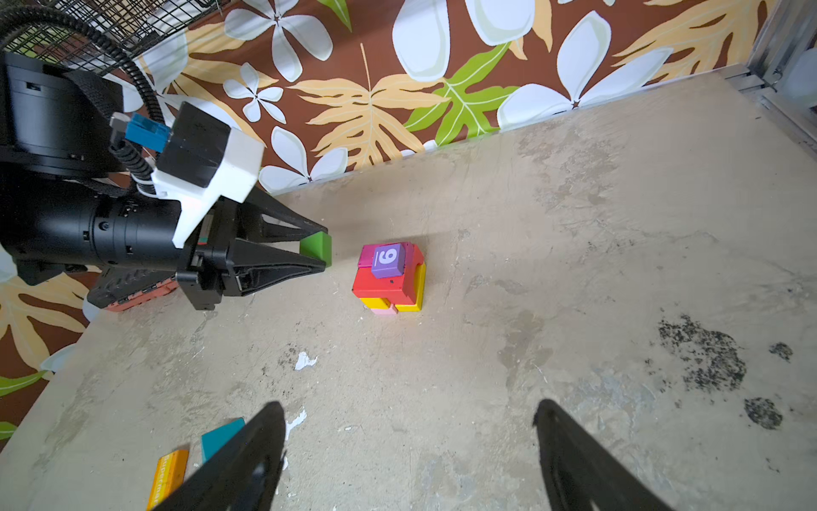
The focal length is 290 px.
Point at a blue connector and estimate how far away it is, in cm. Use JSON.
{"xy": [146, 132], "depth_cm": 15.4}
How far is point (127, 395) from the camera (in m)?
0.433
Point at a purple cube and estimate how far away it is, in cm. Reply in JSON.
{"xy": [389, 254], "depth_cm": 29.8}
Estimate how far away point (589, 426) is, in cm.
22.8
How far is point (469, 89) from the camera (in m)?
0.448
